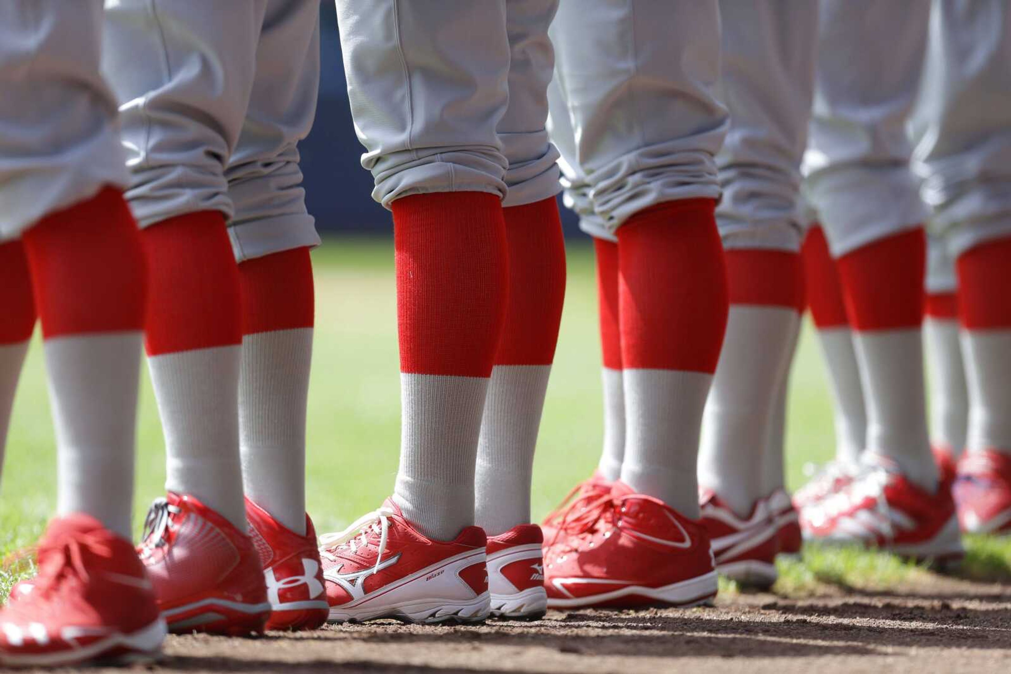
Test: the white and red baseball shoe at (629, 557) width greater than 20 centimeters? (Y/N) N
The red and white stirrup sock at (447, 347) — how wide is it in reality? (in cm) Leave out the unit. 9
